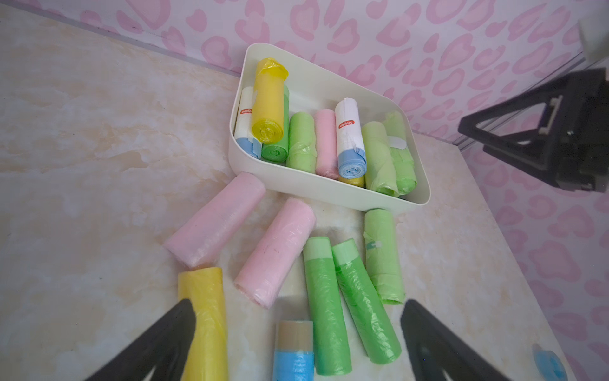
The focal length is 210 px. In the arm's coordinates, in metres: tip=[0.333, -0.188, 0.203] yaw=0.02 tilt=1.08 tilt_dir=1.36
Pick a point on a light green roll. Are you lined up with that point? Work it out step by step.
Light green roll: pixel (371, 319)
Going straight down, the gripper lands at: (230, 323)
Offset right in the picture ≈ 0.170 m
Offset up in the picture ≈ 0.005 m
Picture right, in the arm's axes = (cos(yaw), sin(yaw)) = (cos(0.02), sin(0.02)) = (1.000, 0.020)
Picture up, in the arm's axes = (-sin(yaw), cos(yaw)) = (-0.020, 1.000)
Move = offset right × picture right + offset up × picture up = 0.170 × (1.000, 0.020) + 0.005 × (-0.020, 1.000) = (0.170, 0.008) m
New position = tip + move = (0.333, -0.188) + (0.170, 0.008) = (0.503, -0.180) m
Length of the move = √(0.170² + 0.008²) = 0.170 m
Lined up (within 0.02 m)? 0.170 ≥ 0.02, so no
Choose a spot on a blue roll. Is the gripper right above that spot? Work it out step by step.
Blue roll: pixel (352, 157)
Going straight down, the gripper lands at: (230, 323)
Offset right in the picture ≈ 0.137 m
Offset up in the picture ≈ 0.207 m
Picture right, in the arm's axes = (cos(yaw), sin(yaw)) = (cos(0.02), sin(0.02)) = (1.000, 0.020)
Picture up, in the arm's axes = (-sin(yaw), cos(yaw)) = (-0.020, 1.000)
Move = offset right × picture right + offset up × picture up = 0.137 × (1.000, 0.020) + 0.207 × (-0.020, 1.000) = (0.133, 0.210) m
New position = tip + move = (0.333, -0.188) + (0.133, 0.210) = (0.466, 0.022) m
Length of the move = √(0.133² + 0.210²) = 0.249 m
Lined up (within 0.02 m)? 0.249 ≥ 0.02, so no
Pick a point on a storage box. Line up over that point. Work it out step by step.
Storage box: pixel (318, 89)
Going straight down, the gripper lands at: (230, 323)
Offset right in the picture ≈ 0.108 m
Offset up in the picture ≈ 0.405 m
Picture right, in the arm's axes = (cos(yaw), sin(yaw)) = (cos(0.02), sin(0.02)) = (1.000, 0.020)
Picture up, in the arm's axes = (-sin(yaw), cos(yaw)) = (-0.020, 1.000)
Move = offset right × picture right + offset up × picture up = 0.108 × (1.000, 0.020) + 0.405 × (-0.020, 1.000) = (0.100, 0.407) m
New position = tip + move = (0.333, -0.188) + (0.100, 0.407) = (0.433, 0.219) m
Length of the move = √(0.100² + 0.407²) = 0.419 m
Lined up before the move (within 0.02 m)? 0.419 ≥ 0.02, so no
